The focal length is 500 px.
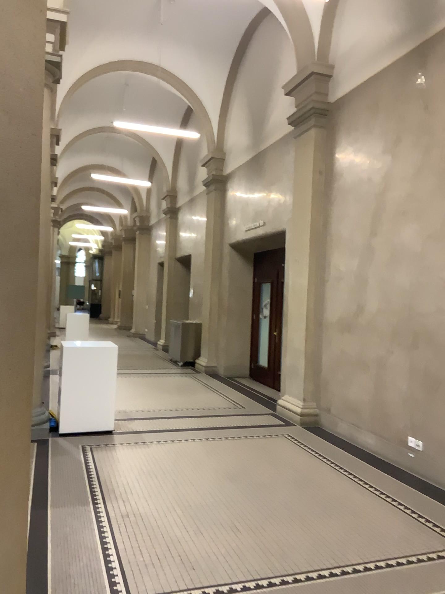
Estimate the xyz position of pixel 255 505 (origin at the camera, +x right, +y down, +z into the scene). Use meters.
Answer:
(0.26, 1.67, 3.85)

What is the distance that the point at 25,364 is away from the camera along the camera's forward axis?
5.18 ft

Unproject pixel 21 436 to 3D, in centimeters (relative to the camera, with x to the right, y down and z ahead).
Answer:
(-61, 44, 151)

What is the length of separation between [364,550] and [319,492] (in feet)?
3.13

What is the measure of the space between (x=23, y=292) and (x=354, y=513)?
3253mm

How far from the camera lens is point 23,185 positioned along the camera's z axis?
156 centimetres

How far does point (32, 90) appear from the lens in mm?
1611

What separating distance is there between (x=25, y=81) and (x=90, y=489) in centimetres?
333

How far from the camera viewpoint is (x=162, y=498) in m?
3.89

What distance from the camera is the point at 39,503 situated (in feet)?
12.1

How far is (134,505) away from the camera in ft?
12.3

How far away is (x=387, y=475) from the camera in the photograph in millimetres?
4727

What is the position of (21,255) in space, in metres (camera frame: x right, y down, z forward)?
(-0.63, -0.11, 1.56)

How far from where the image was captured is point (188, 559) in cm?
304

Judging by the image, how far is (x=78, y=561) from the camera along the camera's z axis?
295 centimetres
